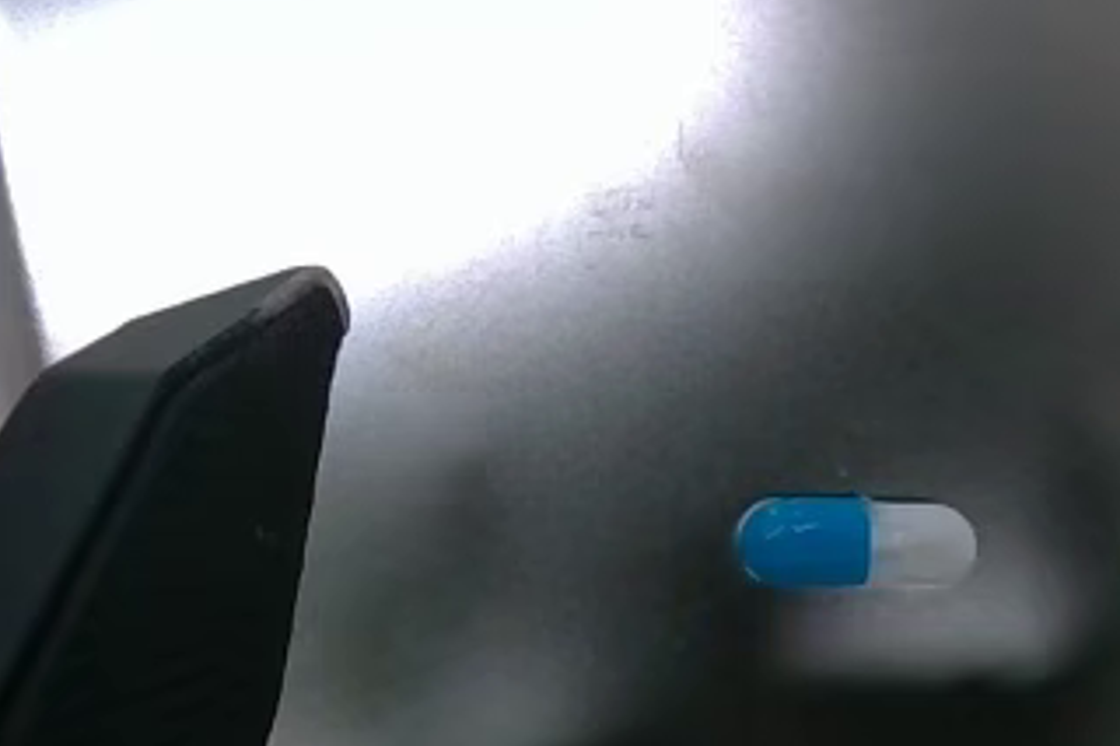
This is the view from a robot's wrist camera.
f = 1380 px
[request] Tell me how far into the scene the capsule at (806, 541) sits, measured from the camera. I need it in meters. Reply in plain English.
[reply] The capsule at (806, 541) sits 0.115 m from the camera.
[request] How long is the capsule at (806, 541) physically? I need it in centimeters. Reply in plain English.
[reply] End to end, the capsule at (806, 541) spans about 2.1 cm.
